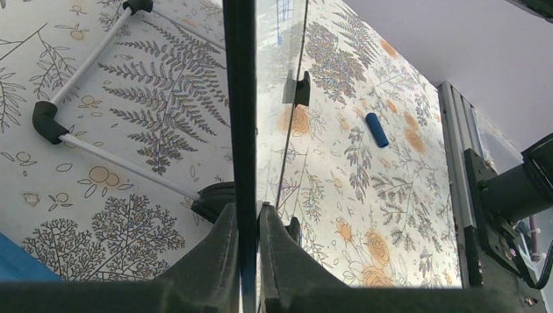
How far is the blue marker cap at (377, 130) to the spot at pixel (525, 199)? I need it in millimeters. No need to be exact. Number only. Answer: 203
What distance separates the blue marker cap at (377, 130) from the camera? I need it in millimeters. No need to be exact. Number only. Answer: 447
Depth to the spot at pixel (525, 199), please. I need it in millimeters. No need to be exact. Number only. Answer: 468
Need depth of the spot at pixel (82, 138) from the camera. I need it in millimeters. No need to be exact. Number only. Answer: 214
In this photo, does the spot at pixel (547, 262) lie less than 200mm from the point the shot was taken from? Answer: No
Can you tell how far the spot at pixel (477, 96) is from the camera? I need it in millimeters. No need to be exact. Number only. Answer: 751
What's the straight distance from the spot at pixel (418, 85) over to the spot at pixel (547, 262)? I need it in millimeters. No need to be exact. Number only. Answer: 323
For the spot at pixel (418, 85) and the spot at pixel (138, 262), which is farther from the camera? Answer: spot at pixel (418, 85)
